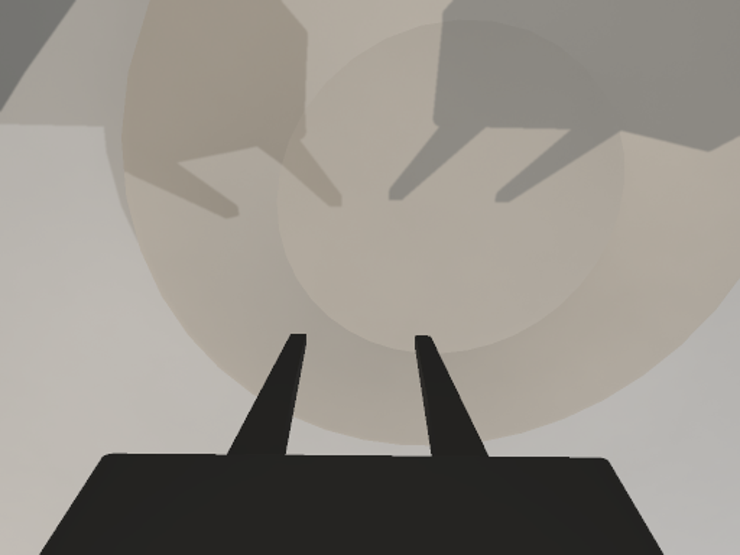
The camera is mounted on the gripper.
Wrist camera up/down from the gripper's centerline toward the plate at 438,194: Up
Wrist camera up/down from the gripper's centerline toward the point at 291,2: Up
Wrist camera up/down from the gripper's centerline toward the point at 139,104: Up
Wrist camera up/down from the gripper's centerline toward the point at 432,156: Up
the point at 291,2 sideways correction: 1 in to the left
lateral correction for the point at 432,156: Right
the point at 139,104 sideways distance from gripper: 3 in to the left
the plate left/right of gripper: Right
